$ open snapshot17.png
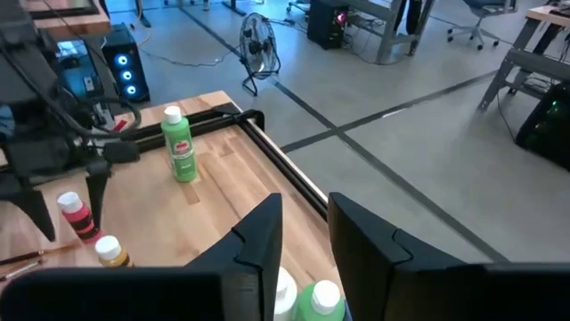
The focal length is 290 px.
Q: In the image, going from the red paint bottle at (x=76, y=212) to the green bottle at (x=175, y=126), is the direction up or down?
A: up
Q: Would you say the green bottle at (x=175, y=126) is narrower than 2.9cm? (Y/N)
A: N
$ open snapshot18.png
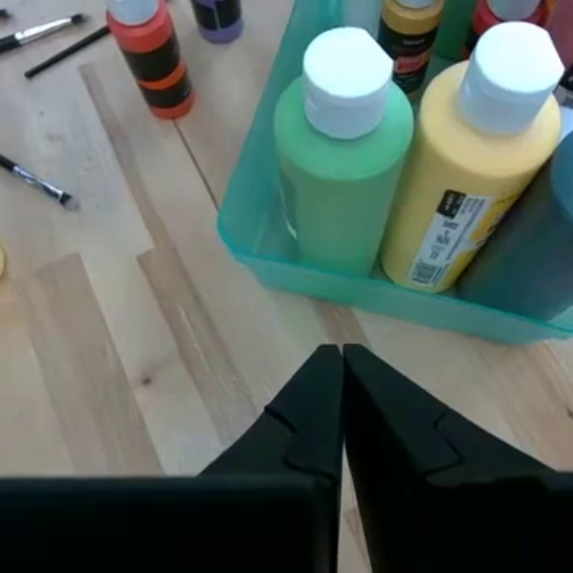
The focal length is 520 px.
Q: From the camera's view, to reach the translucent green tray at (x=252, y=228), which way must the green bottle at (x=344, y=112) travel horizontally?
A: left
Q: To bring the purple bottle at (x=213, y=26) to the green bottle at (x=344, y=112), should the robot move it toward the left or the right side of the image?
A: right
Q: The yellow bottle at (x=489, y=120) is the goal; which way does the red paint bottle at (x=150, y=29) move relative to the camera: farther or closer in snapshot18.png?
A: closer
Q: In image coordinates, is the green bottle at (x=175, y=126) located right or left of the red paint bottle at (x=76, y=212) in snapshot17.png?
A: right
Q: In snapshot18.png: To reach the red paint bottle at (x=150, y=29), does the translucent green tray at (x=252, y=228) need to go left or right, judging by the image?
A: left
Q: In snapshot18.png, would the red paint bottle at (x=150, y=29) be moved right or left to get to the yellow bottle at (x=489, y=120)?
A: right
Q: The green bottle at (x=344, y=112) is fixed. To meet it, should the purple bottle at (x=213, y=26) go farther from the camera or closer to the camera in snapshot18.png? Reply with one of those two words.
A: closer
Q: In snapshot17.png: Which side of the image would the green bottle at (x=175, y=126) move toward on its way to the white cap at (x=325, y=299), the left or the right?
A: right
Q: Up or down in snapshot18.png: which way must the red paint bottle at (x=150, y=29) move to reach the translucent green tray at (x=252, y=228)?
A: down
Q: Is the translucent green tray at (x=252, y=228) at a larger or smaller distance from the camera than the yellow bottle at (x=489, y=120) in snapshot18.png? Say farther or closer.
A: farther
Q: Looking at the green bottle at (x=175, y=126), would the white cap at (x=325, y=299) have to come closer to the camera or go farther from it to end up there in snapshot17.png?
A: farther
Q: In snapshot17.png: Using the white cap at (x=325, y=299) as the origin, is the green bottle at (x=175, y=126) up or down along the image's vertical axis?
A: up
